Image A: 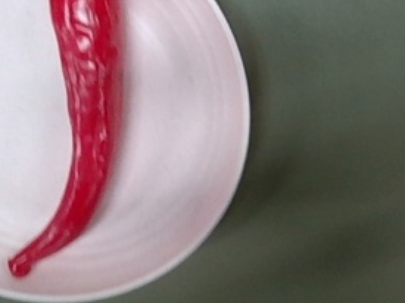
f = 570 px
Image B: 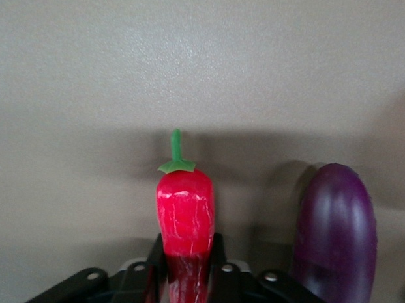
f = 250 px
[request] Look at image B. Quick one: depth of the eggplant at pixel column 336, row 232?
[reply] Approximately 4.5 inches.
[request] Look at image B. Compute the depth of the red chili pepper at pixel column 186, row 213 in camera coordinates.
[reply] Roughly 4.9 inches.
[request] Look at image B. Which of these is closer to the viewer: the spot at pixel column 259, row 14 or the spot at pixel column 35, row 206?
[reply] Closer: the spot at pixel column 259, row 14
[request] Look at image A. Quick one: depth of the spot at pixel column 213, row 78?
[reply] Depth: 11.1 inches.
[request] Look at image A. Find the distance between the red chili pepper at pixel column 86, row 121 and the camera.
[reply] I'd say 11.0 inches.
